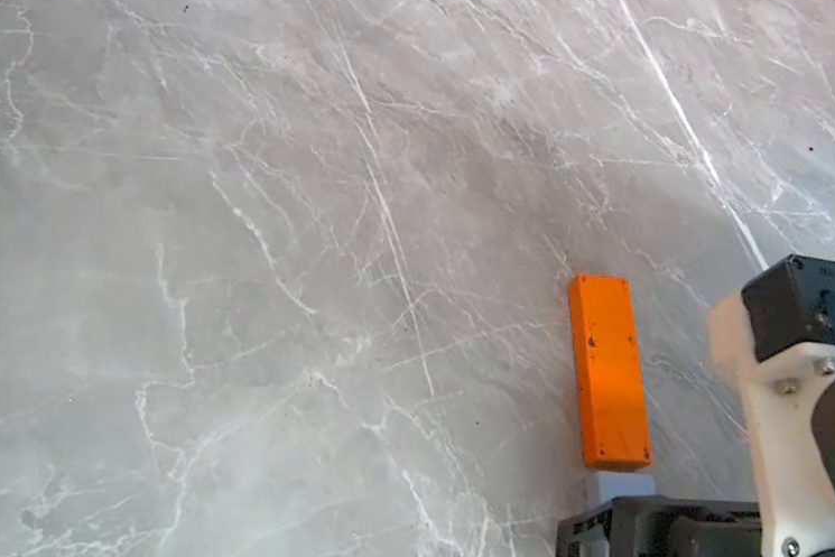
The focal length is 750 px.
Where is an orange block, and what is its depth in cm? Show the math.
Position in the image: (602, 314)
Opposite edges: (601, 277), (618, 468)
Span in pixels = √((618 - 601)² + (468 - 277)²) = 192 px
Actual span ≈ 8.9 cm
Depth = focal length · actual span / span in pixels = 750 · 8.9 / 192 = 34.8 cm
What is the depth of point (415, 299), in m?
0.37
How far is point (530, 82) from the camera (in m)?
0.45
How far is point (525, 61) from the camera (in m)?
0.45
